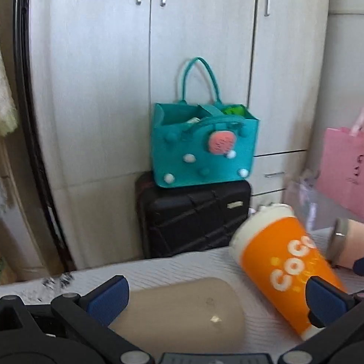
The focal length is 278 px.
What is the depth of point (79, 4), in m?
0.523
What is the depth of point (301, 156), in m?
1.178
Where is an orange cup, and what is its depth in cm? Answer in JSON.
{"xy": [281, 267], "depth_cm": 25.3}
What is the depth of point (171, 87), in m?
0.786
